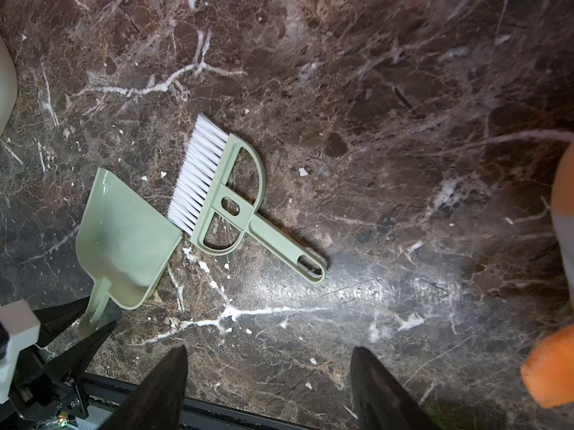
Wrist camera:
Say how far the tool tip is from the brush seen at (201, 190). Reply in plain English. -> Straight-line range from the fingertips to the brush seen at (201, 190): 0.172 m.
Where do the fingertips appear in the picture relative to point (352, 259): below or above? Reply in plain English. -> In the picture, the fingertips are below point (352, 259).
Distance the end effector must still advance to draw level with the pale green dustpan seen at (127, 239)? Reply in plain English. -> Looking down the gripper's axis, the fingertips are behind the pale green dustpan seen at (127, 239) by 0.196 m.
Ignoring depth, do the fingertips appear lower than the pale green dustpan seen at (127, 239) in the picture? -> Yes.
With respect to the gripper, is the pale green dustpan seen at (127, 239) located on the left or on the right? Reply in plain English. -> To bring the tool in line with the pale green dustpan seen at (127, 239), nudge it left.
